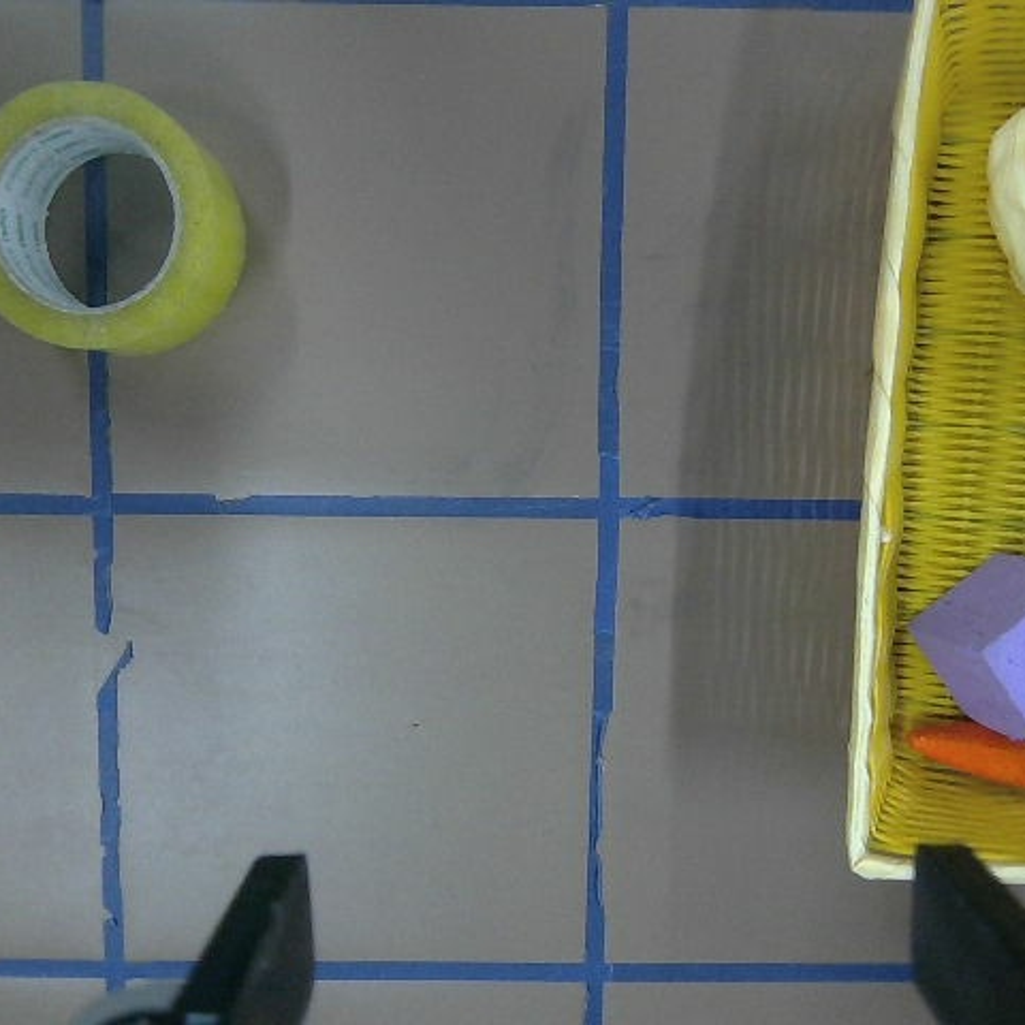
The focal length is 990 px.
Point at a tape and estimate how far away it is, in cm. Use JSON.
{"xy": [54, 127], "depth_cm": 41.6}
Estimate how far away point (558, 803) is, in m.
0.497
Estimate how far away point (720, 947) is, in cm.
50.7
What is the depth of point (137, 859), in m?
0.498
